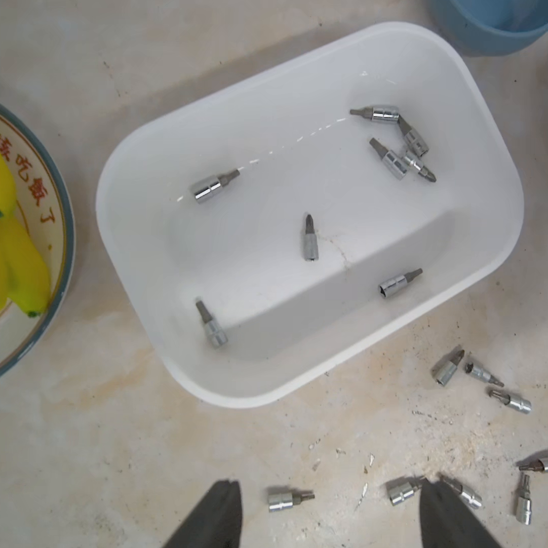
Input: If the camera panned left, would the plate located at (x=33, y=186)'s distance from the centre of the view grow? Format: JSON
Output: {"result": "no"}
Input: Mirror this picture across its horizontal midline: is the plate located at (x=33, y=186) now left or right of centre? Format: JSON
Output: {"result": "left"}
